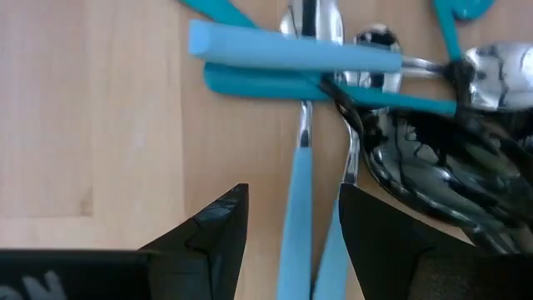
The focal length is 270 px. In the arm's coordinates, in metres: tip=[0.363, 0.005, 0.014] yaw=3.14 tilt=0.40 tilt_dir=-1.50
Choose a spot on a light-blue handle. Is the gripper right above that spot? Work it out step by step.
Light-blue handle: at (296, 207)
Spot straight below the gripper: (291, 195)
Offset right in the picture ~ 0.002 m
Offset up in the picture ~ -0.005 m
Picture right, in the arm's axes = (cos(yaw), sin(yaw)) = (cos(3.14), sin(3.14)) = (-1.000, 0.002)
Picture up, in the arm's axes = (-sin(yaw), cos(yaw)) = (-0.002, -1.000)
Move = offset right * picture right + offset up * picture up = 0.002 * (-1.000, 0.002) + (-0.005) * (-0.002, -1.000) = (-0.002, 0.005) m
Goal = tip + move = (0.363, 0.005) + (-0.002, 0.005) = (0.361, 0.010) m
Length of the move = sqrt((-0.002)**2 + 0.005**2) = 0.005 m
Lined up (within 0.02 m)? 0.005 < 0.02, so yes
